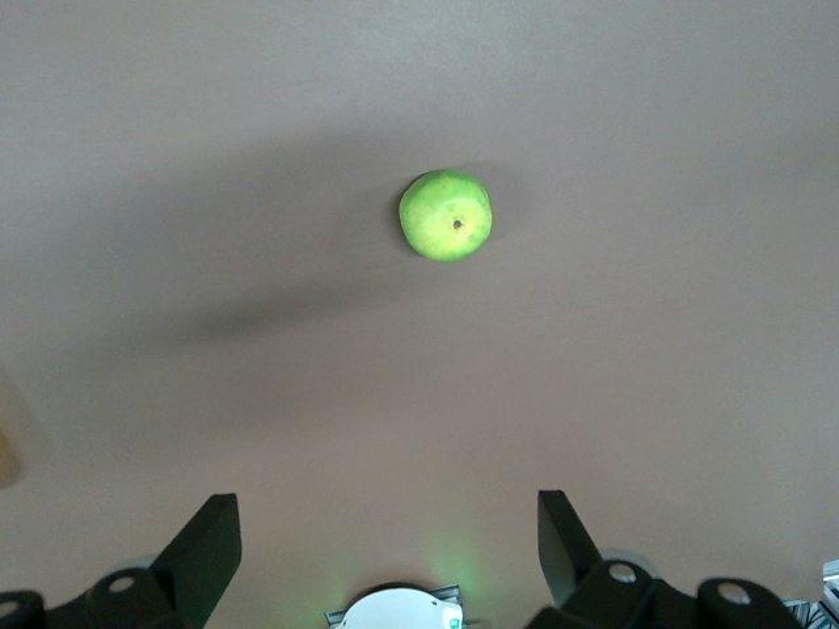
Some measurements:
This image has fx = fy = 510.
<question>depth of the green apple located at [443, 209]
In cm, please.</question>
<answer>about 41.5 centimeters</answer>
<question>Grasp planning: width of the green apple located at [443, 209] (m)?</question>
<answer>about 0.077 meters</answer>
